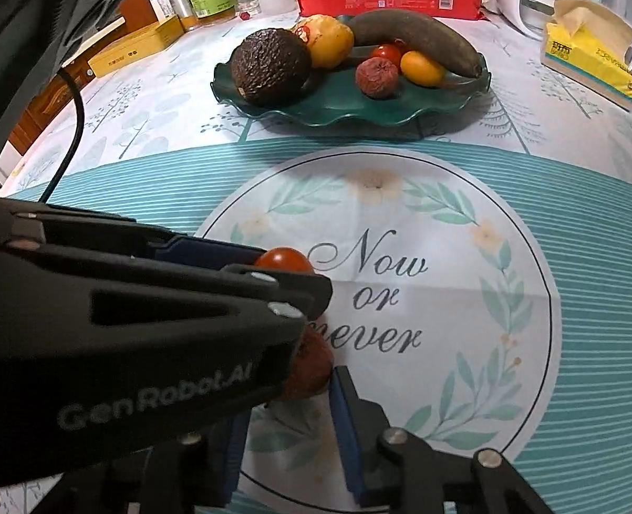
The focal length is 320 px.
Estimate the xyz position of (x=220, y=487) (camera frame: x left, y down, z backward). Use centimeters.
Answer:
(2.1, 5.3, -5.7)

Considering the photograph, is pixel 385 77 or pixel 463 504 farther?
pixel 385 77

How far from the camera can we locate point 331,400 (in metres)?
0.108

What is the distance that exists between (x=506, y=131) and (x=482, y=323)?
0.160 meters

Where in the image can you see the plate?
(394, 111)

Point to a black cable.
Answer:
(80, 123)

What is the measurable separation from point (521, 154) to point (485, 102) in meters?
0.068

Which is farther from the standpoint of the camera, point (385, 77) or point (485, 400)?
point (385, 77)

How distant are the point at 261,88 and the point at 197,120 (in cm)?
8.4

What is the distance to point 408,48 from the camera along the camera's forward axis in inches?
8.39

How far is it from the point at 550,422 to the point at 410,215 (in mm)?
127

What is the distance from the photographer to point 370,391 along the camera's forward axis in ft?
0.400

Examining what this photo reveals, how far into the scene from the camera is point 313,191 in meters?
0.184

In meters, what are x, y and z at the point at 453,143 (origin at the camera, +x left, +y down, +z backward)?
(-0.093, -0.078, -0.195)

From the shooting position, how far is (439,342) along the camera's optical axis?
0.423 feet

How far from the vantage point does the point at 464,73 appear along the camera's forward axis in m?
0.178

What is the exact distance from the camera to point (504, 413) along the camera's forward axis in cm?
10.7

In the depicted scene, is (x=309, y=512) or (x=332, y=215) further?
(x=332, y=215)

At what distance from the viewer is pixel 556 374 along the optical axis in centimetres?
11.1
